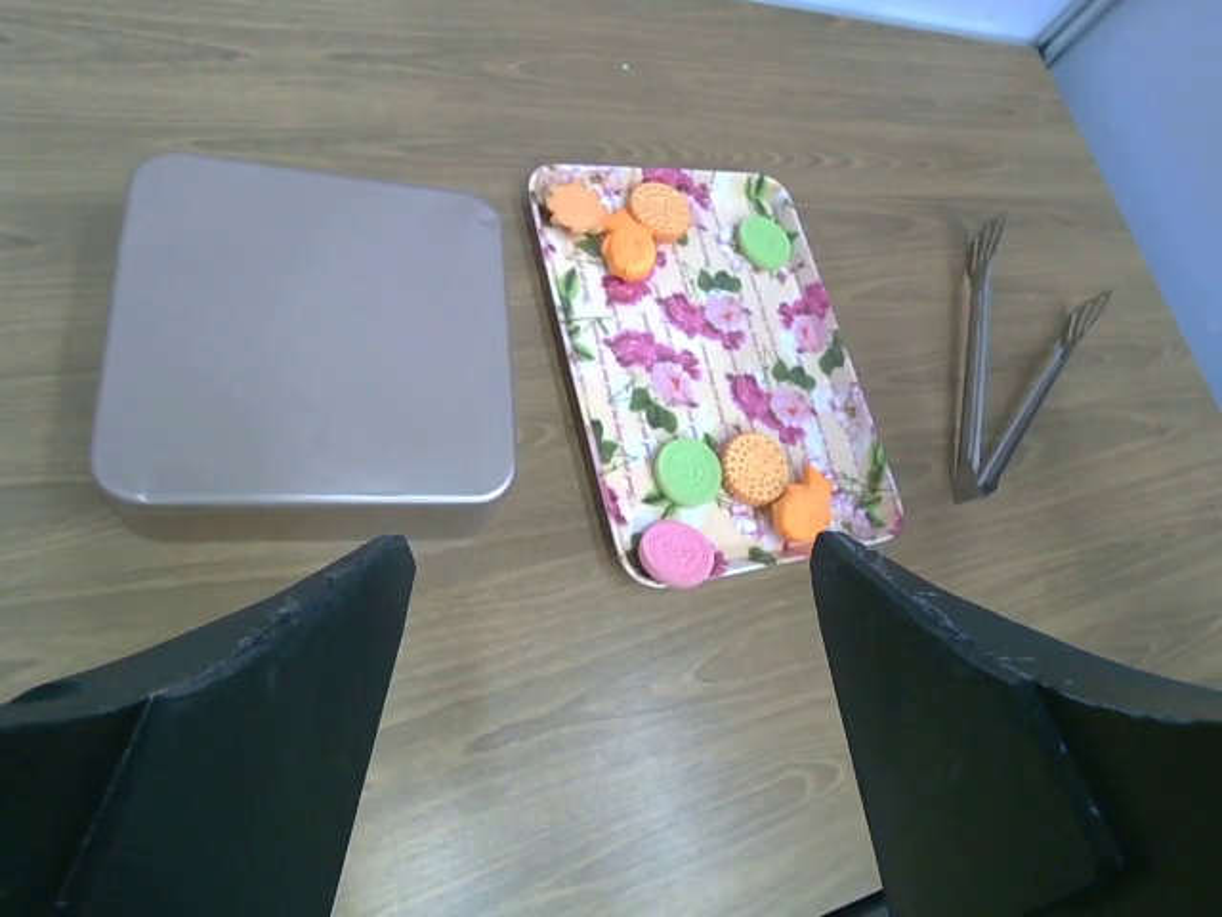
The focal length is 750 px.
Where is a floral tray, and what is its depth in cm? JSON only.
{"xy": [715, 348], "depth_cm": 51.7}
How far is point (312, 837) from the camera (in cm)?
10.3
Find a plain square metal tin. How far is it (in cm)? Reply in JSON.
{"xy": [308, 342], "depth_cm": 35.2}
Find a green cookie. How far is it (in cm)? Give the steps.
Position in the image: (684, 467)
Edge pixels: (688, 438), (688, 505)
Span in pixels = 505 - 438 = 67 px
Real span ~ 4.4 cm
Depth = focal length * real span / span in pixels = 750 * 4.4 / 67 = 49.3 cm
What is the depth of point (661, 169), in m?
0.566
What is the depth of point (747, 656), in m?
0.452
